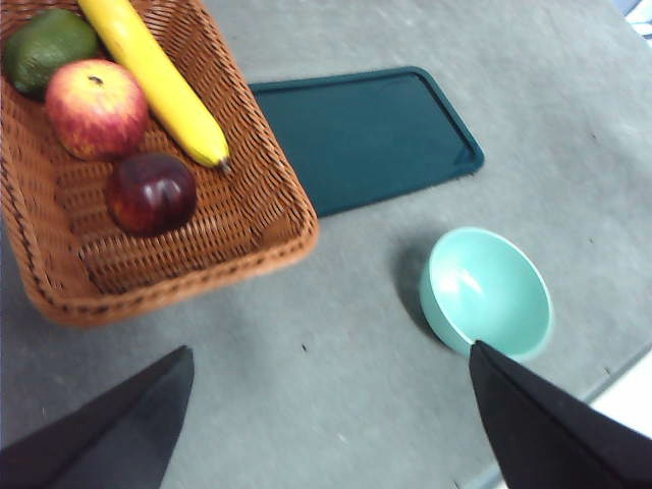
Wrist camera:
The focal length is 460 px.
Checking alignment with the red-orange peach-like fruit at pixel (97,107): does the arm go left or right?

Left.

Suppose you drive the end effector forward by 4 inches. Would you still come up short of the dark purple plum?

Yes.

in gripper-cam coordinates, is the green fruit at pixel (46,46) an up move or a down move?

Up.

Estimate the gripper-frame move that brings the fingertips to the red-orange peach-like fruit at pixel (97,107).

6.6 inches left / 1.9 inches up / 9.3 inches forward.

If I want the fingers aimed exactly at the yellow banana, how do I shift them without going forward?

5.8 inches left / 2.6 inches up.

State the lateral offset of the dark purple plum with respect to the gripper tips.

5.0 inches left.

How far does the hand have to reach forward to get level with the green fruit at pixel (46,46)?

10.9 inches.

